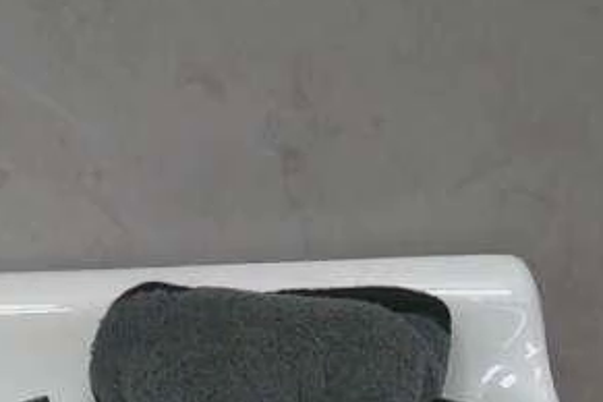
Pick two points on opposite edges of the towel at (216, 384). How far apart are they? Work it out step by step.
Actual size ≈ 10.4 cm
Opposite edges: (89, 382), (441, 389)
Apparent size = √((441 − 89)² + (389 − 382)²) = 352 px
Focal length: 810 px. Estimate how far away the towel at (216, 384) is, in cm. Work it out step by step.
Depth = focal length × actual size / apparent size = 810 × 10.4 / 352 = 23.9 cm
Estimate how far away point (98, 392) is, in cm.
24.6
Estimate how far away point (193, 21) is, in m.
0.25
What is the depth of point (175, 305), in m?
0.25
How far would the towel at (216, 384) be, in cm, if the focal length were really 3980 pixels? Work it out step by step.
Depth = focal length × actual size / apparent size = 3980 × 10.4 / 352 = 117.6 cm
